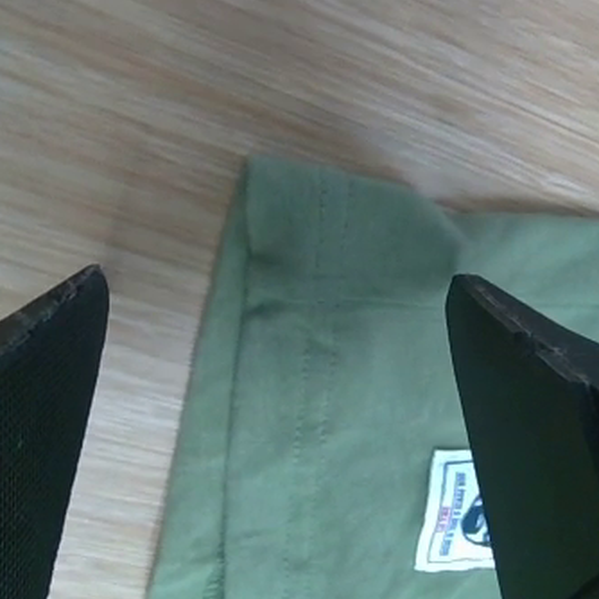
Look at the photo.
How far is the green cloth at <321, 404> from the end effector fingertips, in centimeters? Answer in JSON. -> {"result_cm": 4.1}
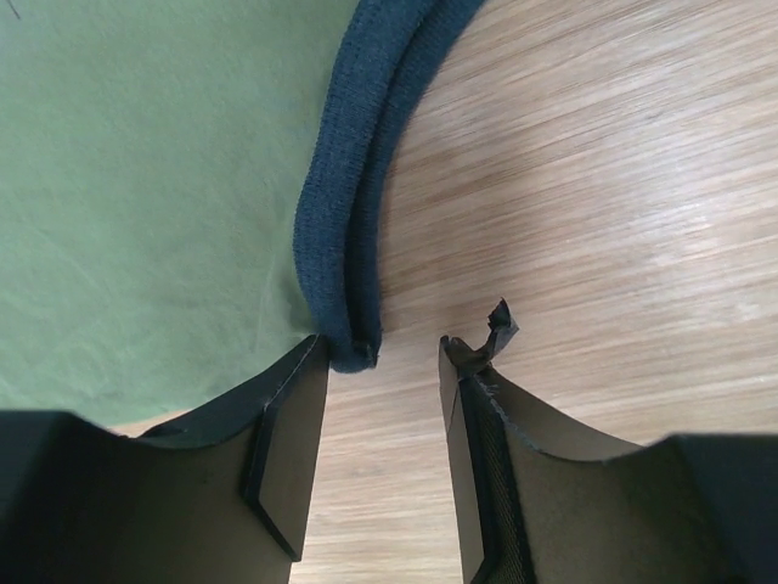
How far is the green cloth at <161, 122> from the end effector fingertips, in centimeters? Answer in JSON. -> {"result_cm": 10.0}
